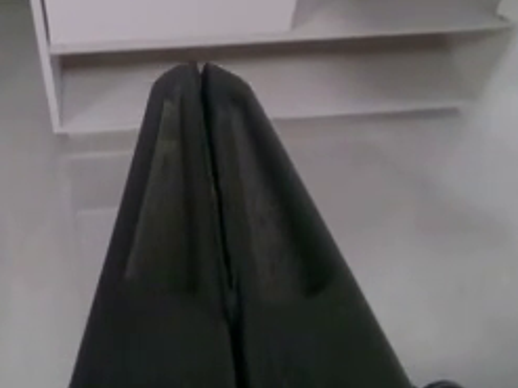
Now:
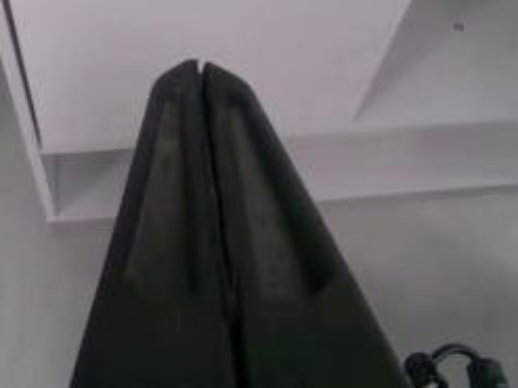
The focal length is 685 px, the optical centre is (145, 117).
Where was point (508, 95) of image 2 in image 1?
[416, 14]
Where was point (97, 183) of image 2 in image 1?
[96, 106]
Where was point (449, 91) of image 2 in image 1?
[369, 11]
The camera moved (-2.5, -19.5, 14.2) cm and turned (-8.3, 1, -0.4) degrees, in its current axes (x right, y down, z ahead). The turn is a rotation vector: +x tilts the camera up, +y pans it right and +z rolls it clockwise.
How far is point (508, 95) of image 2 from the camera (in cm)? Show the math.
In image 1: (416, 14)
Lens distortion: small
Corrected for the turn = (416, 14) rotated by (8.3, -1, 0.4) degrees = (412, -87)
Disparity in y = -87 - 95 = -182 px
Pixels from centre = -87 - 117 = -204 px
Depth = (focal length * move down - pixels from centre * move ahead) / disparity = (685 * (-19.5) - (-204) * 14.2) / (-182) = (-13357.5 - (-2896.8)) / (-182) = -10460.7 / (-182) = 57.5 cm
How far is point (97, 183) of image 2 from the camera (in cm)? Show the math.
In image 1: (96, 106)
Lens distortion: small
Corrected for the turn = (96, 106) rotated by (8.3, -1, 0.4) degrees = (84, 5)
Disparity in y = 5 - 183 = -178 px
Pixels from centre = 5 - 117 = -112 px
Depth = (focal length * move down - pixels from centre * move ahead) / disparity = (685 * (-19.5) - (-112) * 14.2) / (-178) = (-13357.5 - (-1590.4)) / (-178) = -11767.1 / (-178) = 66.1 cm
